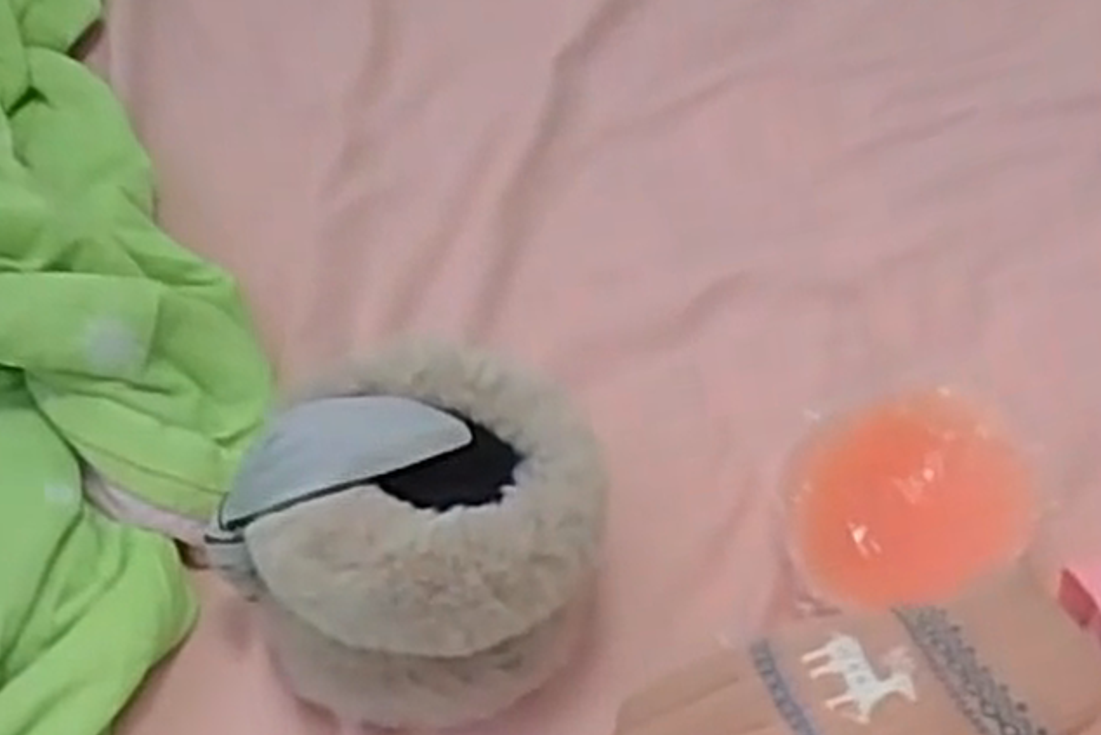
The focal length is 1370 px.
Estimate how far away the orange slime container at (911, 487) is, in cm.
62.4
